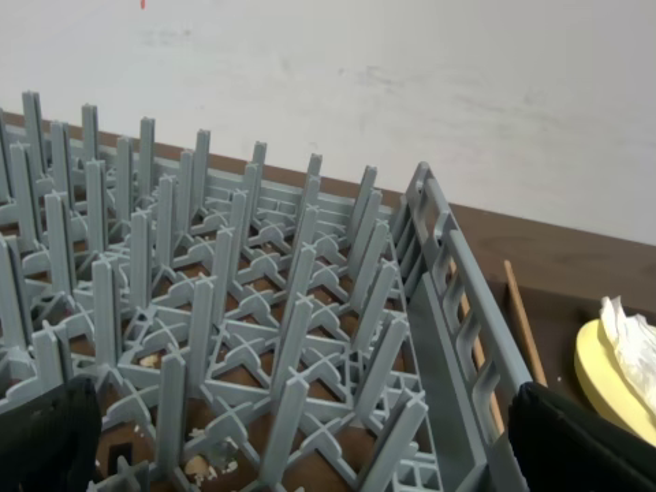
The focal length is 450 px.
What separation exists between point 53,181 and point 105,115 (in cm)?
22.7

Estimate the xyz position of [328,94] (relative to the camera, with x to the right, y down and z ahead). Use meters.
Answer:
(0.000, -0.190, 0.560)

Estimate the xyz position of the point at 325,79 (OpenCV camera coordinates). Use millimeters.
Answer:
(-3, -206, 550)

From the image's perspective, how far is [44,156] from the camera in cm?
42.4

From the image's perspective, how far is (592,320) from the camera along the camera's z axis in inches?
16.28

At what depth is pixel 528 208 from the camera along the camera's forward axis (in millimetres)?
648

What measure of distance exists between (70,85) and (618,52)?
67.6cm

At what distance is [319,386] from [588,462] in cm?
23.5

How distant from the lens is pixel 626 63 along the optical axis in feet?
1.81

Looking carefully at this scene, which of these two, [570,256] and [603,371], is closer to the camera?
[603,371]

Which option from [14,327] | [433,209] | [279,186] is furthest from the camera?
[279,186]

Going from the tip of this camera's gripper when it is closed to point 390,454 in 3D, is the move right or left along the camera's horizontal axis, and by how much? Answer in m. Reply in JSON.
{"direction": "right", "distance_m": 0.035}

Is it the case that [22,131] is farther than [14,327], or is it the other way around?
[22,131]

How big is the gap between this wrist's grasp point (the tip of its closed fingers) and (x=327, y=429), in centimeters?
17.1

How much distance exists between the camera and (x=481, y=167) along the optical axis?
24.18 inches

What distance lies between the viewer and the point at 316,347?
32.3 cm

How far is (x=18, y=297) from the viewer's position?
23.5cm

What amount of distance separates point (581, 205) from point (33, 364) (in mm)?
677

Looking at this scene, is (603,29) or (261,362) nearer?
(261,362)

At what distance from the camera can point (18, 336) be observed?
0.810 feet

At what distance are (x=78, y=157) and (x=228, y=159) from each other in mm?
200

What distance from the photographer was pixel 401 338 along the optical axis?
24.2cm

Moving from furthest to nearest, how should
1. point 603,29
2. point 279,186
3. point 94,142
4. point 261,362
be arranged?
point 603,29, point 279,186, point 94,142, point 261,362

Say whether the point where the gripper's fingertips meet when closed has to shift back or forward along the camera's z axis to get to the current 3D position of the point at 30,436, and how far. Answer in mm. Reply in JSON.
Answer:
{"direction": "back", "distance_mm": 25}

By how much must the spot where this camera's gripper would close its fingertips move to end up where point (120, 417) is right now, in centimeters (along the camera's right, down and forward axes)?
(-10.8, 6.0, 14.1)

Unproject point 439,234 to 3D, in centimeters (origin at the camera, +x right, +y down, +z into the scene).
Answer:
(8.8, -0.9, 35.7)

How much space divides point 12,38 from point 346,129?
42.3 centimetres
